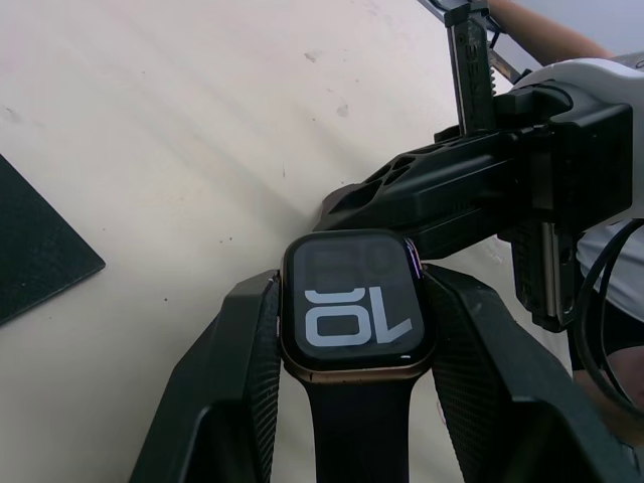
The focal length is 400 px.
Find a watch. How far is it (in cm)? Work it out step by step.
Pixel: (356, 326)
Opposite edges: (282, 356), (431, 356)
Span in pixels = 431 − 282 = 149 px
Actual span ≈ 3.0 cm
Depth = focal length × actual span ÷ span in pixels = 400 × 3.0 ÷ 149 = 8.1 cm
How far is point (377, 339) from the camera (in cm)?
8.1
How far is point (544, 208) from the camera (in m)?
0.13
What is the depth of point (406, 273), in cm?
9.3
